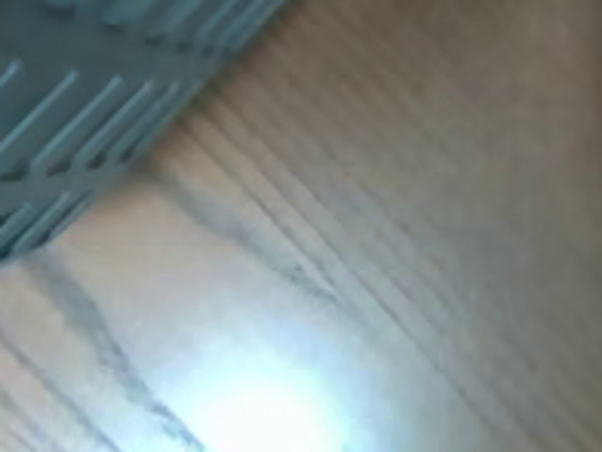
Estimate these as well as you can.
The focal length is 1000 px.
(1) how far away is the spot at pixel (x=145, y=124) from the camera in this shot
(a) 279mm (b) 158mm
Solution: a
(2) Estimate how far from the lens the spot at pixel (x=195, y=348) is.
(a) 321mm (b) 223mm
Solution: a
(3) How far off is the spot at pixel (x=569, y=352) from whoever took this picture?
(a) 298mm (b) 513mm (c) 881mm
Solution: a
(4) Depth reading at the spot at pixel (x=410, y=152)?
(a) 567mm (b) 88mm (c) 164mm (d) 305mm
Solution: d
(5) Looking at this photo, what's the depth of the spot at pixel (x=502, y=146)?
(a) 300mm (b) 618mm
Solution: a
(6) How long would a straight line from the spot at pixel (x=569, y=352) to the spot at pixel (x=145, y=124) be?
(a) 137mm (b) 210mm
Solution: a
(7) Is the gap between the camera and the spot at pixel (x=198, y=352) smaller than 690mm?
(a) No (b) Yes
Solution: b
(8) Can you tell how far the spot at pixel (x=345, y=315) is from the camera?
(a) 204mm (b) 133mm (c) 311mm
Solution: c
